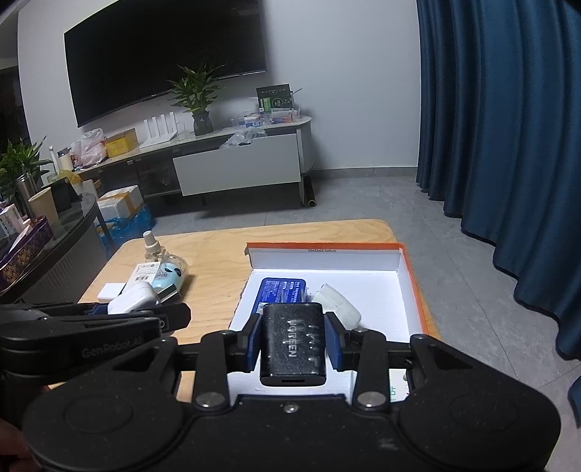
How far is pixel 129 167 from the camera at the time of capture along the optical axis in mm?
1347

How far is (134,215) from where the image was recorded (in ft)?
4.320

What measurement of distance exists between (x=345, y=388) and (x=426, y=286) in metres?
0.755

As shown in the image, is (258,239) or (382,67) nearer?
(258,239)

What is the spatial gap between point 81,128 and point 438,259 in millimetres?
2357

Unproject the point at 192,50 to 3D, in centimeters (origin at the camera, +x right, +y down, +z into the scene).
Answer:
(-54.6, -106.2, 123.3)

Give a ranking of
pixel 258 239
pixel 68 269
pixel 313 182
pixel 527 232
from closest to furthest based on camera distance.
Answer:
pixel 258 239, pixel 68 269, pixel 527 232, pixel 313 182

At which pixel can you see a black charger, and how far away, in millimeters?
[293,343], 115 millimeters

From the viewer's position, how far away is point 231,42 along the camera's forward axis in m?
1.231

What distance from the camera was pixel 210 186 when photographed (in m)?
1.292

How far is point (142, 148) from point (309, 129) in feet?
3.187

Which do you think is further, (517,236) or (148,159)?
(148,159)

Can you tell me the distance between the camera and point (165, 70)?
1.284 meters

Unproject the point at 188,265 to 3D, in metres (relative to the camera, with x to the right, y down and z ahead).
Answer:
(-0.178, 0.050, 0.460)

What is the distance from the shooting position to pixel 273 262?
1.356 ft

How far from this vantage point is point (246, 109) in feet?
4.981

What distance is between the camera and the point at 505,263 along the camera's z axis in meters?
0.845

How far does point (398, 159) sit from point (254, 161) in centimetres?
96.4
